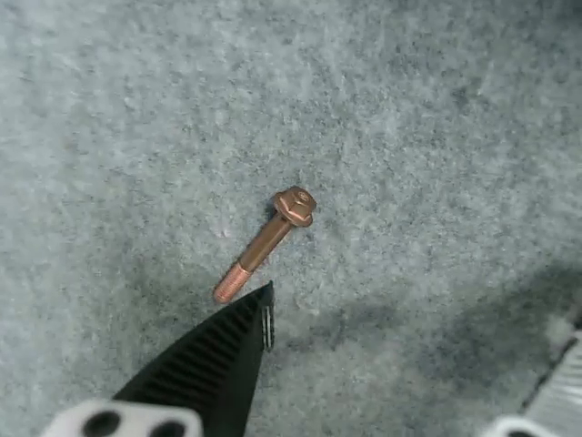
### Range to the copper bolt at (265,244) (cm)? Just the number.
18.9

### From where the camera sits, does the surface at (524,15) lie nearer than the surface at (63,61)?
yes

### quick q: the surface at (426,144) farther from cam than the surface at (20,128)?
no

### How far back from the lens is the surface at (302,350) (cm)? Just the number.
21.6

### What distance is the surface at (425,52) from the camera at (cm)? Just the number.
15.5

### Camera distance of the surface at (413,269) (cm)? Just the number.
18.7

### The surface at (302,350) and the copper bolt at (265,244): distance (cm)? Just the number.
6.6

